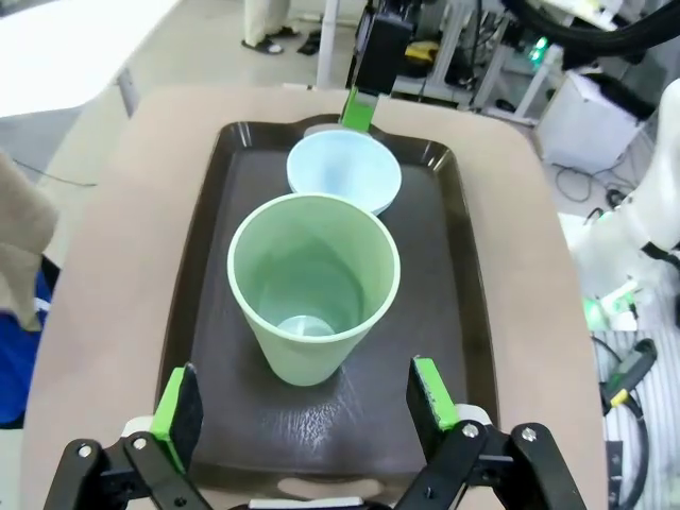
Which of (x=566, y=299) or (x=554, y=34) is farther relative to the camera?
(x=566, y=299)

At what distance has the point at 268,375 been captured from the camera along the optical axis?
0.320m

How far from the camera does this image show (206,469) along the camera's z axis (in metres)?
0.271

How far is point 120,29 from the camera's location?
2.063 feet

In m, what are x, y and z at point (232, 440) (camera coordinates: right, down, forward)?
(-0.082, 0.146, 0.289)

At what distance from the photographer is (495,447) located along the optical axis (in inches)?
3.66

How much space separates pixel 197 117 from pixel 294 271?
1.070ft

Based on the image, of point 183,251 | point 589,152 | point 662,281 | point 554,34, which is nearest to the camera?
point 554,34

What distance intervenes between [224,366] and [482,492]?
0.853ft

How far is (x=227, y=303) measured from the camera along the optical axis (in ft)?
1.143

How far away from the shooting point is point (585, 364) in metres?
0.358

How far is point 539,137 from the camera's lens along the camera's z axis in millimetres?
1925

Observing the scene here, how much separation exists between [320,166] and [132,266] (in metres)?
0.218

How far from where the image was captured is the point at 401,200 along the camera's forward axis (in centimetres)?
43.4

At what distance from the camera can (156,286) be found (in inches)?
13.83

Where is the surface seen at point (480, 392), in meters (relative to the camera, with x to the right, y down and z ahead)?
(0.134, 0.117, 0.318)

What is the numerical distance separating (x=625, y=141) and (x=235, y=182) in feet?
7.122

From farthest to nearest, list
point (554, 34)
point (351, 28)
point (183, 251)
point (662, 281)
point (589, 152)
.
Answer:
point (351, 28)
point (589, 152)
point (662, 281)
point (183, 251)
point (554, 34)

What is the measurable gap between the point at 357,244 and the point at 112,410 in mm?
259

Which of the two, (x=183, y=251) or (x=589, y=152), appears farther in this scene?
(x=589, y=152)

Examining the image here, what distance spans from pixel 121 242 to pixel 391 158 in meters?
0.300

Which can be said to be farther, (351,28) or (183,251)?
(351,28)

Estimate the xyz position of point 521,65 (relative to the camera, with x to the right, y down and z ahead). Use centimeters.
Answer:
(142.4, -149.1, 239.6)
